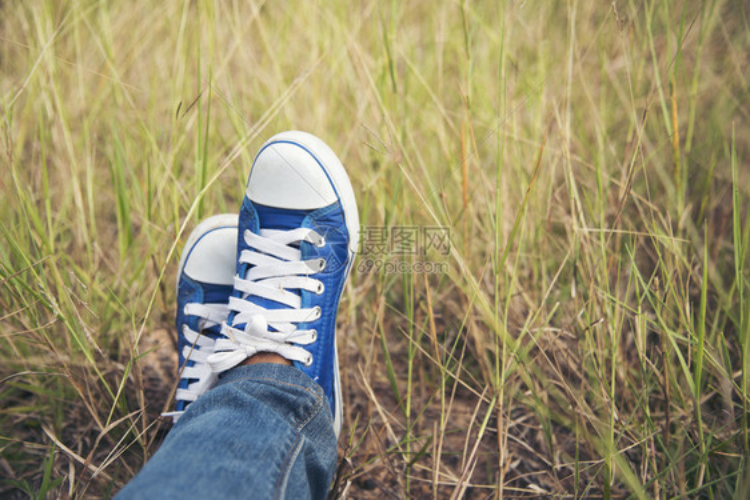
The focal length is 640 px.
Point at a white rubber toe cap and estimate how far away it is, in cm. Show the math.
Position in the image: (288, 178)
Edges: (254, 164), (336, 198)
Size in pixels = sqrt((336 - 254)^2 + (198 - 164)^2) = 89 px
Real size: about 7.4 cm
Distance = focal length * real size / size in pixels = 640 * 7.4 / 89 = 53.2 cm
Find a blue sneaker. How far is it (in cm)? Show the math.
Position in the image: (291, 260)
Edges: (302, 132), (336, 434)
Size in pixels = sqrt((336 - 302)^2 + (434 - 132)^2) = 304 px
Real size: about 25.2 cm
Distance = focal length * real size / size in pixels = 640 * 25.2 / 304 = 53.1 cm
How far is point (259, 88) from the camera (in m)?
0.602
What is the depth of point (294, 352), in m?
0.489
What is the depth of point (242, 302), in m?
0.517
